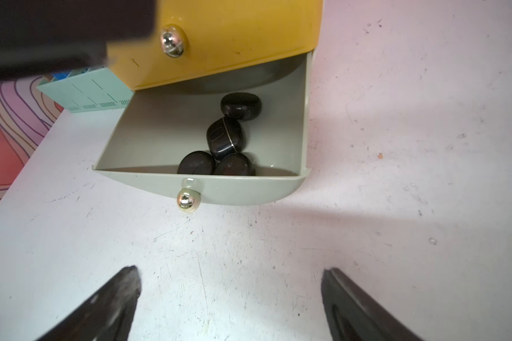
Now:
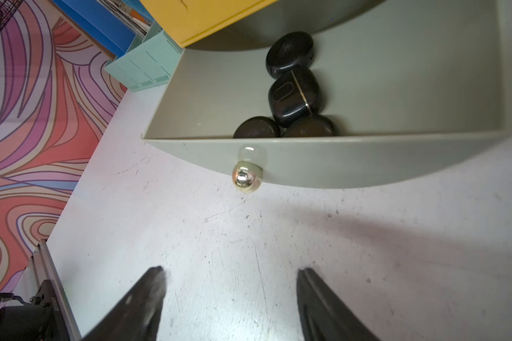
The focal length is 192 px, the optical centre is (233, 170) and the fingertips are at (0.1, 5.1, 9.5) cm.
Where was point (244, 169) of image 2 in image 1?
[186, 194]
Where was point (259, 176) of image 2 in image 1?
[197, 199]
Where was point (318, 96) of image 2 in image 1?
[240, 140]
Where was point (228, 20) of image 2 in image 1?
[176, 79]
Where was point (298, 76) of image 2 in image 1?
[228, 125]
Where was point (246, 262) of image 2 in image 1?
[190, 271]
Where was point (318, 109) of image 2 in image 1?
[240, 148]
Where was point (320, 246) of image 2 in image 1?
[245, 248]
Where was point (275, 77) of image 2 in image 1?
[212, 120]
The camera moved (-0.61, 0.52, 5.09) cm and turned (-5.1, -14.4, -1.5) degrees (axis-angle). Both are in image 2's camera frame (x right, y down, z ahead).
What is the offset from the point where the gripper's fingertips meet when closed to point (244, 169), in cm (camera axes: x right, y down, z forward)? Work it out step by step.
Same point in image 1: (186, 194)
Lens distortion: small
With the camera's turn undone = (186, 194) rotated by (5.1, 14.4, 1.5) degrees = (235, 176)
Parallax in x = 235 - 244 = -9 px, too small to triangulate
Estimated depth ≈ 13.5 cm
Right of the camera = (x - centre x) × depth / focal length = (244 - 233) × 13.5 / 192 = 0.8 cm
Down from the camera = (y - centre y) × depth / focal length = (169 - 170) × 13.5 / 192 = -0.1 cm
Offset = (right, down, depth) - fingertips = (0.8, -0.1, 13.5) - (0.1, 5.1, 9.5) = (0.7, -5.2, 4.0) cm
Between the fingers? no
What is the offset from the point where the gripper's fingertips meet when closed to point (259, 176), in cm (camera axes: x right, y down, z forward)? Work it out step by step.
Same point in image 1: (197, 199)
Lens distortion: small
With the camera's turn undone = (197, 199) rotated by (5.1, 14.4, 1.5) degrees = (245, 181)
Parallax in x = 245 - 259 = -14 px
Pixels from centre = 245 - 233 = 12 px
Depth = (focal length × move right - pixels from centre × move ahead) / parallax = (192 × (-0.61) - 12 × 5.09) / (-14) = (-117.12 - 61.08) / (-14) = -178.2 / (-14) = 12.7 cm
Right of the camera = (x - centre x) × depth / focal length = (259 - 233) × 12.7 / 192 = 1.7 cm
Down from the camera = (y - centre y) × depth / focal length = (176 - 170) × 12.7 / 192 = 0.4 cm
Offset = (right, down, depth) - fingertips = (1.7, 0.4, 12.7) - (0.1, 5.1, 9.5) = (1.6, -4.7, 3.2) cm
Between the fingers? no
